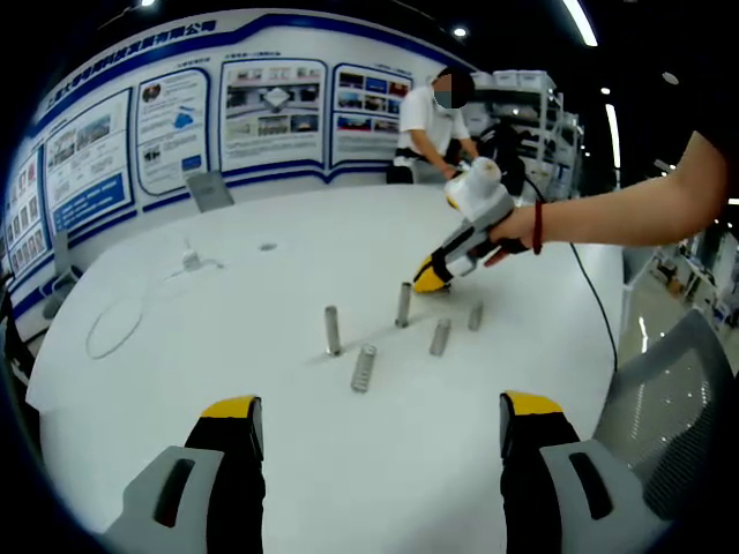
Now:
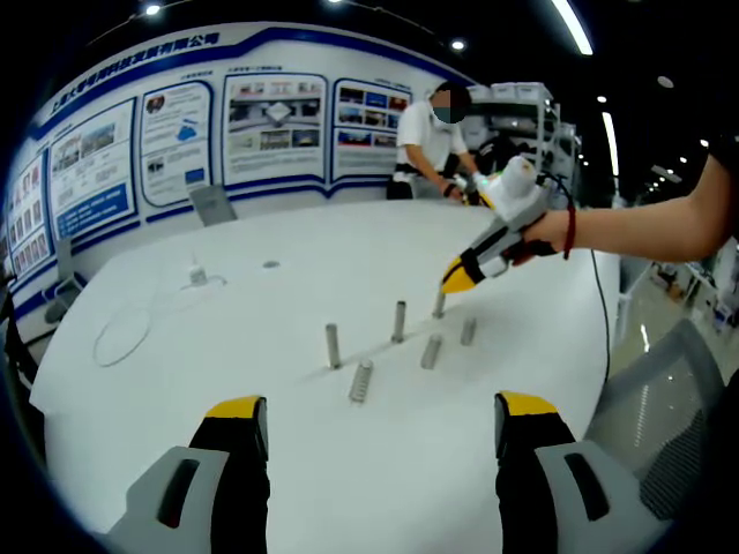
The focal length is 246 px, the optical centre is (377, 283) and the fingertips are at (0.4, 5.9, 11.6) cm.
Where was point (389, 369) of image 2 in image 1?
[393, 356]
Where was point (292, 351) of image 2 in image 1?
[290, 337]
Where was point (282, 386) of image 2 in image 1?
[280, 374]
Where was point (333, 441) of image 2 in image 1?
[333, 434]
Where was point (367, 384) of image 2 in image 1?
[370, 372]
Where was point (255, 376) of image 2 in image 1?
[253, 366]
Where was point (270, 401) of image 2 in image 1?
[265, 400]
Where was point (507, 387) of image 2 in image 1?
[515, 381]
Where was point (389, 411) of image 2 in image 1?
[392, 401]
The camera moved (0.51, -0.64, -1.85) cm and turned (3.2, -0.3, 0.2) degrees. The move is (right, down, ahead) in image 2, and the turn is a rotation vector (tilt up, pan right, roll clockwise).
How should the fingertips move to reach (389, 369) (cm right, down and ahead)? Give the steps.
Match in image 1: (393, 356)
Lens distortion: small
Corrected for the turn = (393, 356) rotated by (-3.2, 0.3, -0.2) degrees = (395, 371)
Disparity in x = 395 - 389 = 6 px, too small to triangulate
Depth by eye ≈ 27.0 cm
Right of the camera ≈ 1.4 cm
Down from the camera ≈ 10.0 cm
From the fingertips = (right, down, depth) - fingertips = (1.4, 10.0, 27.0) - (0.4, 5.9, 11.6) = (1.0, 4.1, 15.4) cm
Would the fingertips close on that exact spot? no
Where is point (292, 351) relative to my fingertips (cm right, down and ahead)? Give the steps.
Match in image 1: (290, 337)
Lens distortion: small
Corrected for the turn = (290, 337) rotated by (-3.2, 0.3, -0.2) degrees = (290, 352)
Disparity in x = 290 - 292 = -2 px, too small to triangulate
Depth by eye ≈ 28.8 cm
Right of the camera ≈ -10.6 cm
Down from the camera ≈ 8.6 cm
From the fingertips = (right, down, depth) - fingertips = (-10.6, 8.6, 28.8) - (0.4, 5.9, 11.6) = (-11.0, 2.7, 17.2) cm
Would the fingertips close on that exact spot? no
